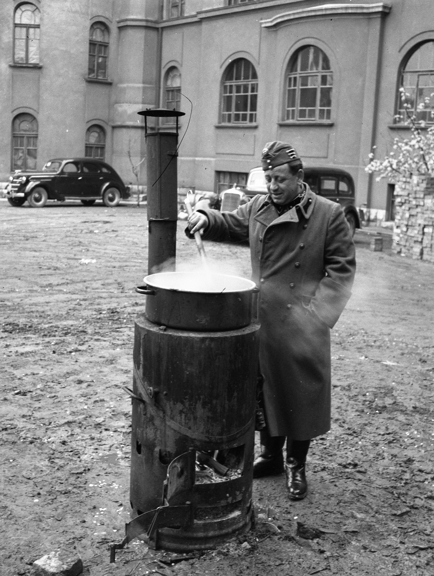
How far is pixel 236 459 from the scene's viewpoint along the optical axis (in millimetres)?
3406

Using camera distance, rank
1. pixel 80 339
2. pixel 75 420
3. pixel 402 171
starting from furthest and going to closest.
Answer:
pixel 402 171 → pixel 80 339 → pixel 75 420

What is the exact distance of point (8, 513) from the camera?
3588 mm

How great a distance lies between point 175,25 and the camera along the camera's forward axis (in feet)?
92.0

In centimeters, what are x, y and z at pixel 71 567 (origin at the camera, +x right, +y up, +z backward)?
(-62, -119, -297)

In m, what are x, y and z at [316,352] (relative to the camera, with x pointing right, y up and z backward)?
(0.53, -0.34, -3.71)

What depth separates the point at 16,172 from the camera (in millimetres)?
23953

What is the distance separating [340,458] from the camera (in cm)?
443

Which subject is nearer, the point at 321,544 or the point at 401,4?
the point at 321,544

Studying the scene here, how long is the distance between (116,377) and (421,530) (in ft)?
9.81

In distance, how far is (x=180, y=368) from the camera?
3.08 metres

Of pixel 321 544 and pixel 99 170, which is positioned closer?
pixel 321 544

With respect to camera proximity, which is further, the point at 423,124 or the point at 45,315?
the point at 423,124

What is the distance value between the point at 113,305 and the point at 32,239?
6478mm

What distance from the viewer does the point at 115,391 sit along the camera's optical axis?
17.9 feet

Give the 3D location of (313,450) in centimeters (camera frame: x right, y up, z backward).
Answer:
(63, -106, -455)

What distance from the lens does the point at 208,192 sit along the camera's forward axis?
1042 inches

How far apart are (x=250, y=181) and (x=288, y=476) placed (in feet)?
44.8

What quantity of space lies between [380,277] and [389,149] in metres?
9.94

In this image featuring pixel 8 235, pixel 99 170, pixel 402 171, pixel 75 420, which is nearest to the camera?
pixel 75 420

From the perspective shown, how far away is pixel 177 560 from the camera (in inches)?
124

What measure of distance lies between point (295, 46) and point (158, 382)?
2121 centimetres

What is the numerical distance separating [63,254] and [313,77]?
12968 millimetres
